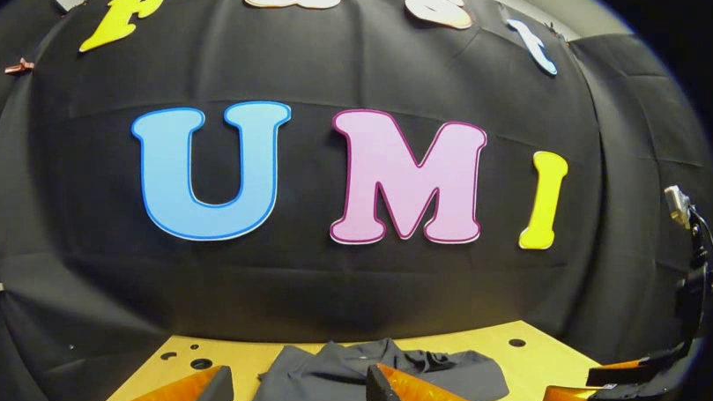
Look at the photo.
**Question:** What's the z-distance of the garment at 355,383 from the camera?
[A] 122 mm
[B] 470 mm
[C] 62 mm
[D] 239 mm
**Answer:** [B]

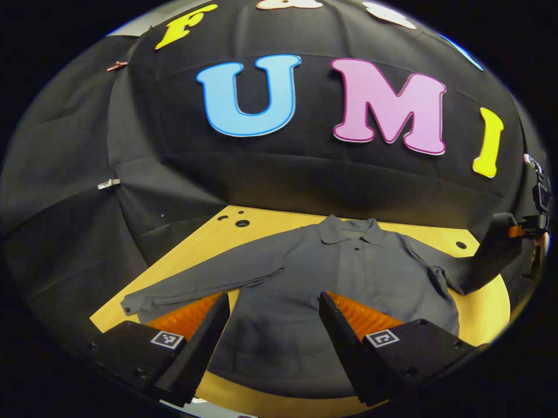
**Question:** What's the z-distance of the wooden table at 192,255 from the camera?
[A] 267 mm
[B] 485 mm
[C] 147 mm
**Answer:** [B]

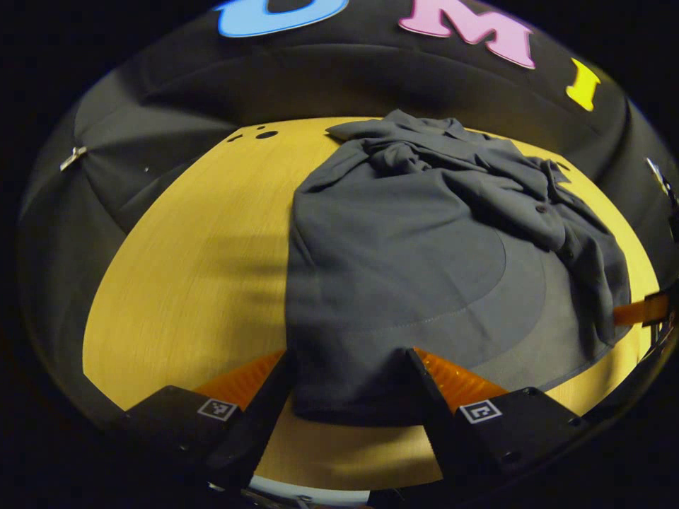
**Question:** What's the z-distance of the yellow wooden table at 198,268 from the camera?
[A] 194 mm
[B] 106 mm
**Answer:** [A]

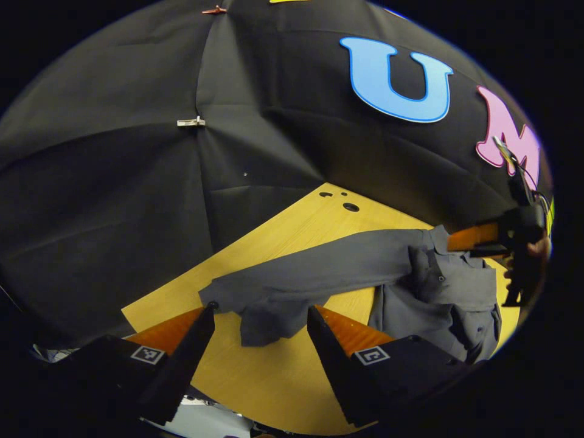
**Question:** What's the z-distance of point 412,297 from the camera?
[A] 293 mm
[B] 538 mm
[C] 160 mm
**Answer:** [A]

